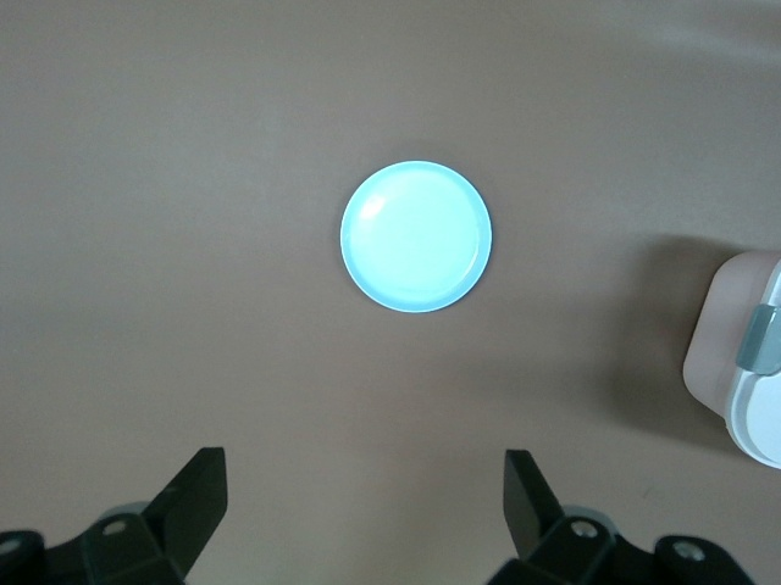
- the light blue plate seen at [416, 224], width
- Roughly 186 mm
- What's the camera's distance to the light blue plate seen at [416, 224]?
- Roughly 592 mm
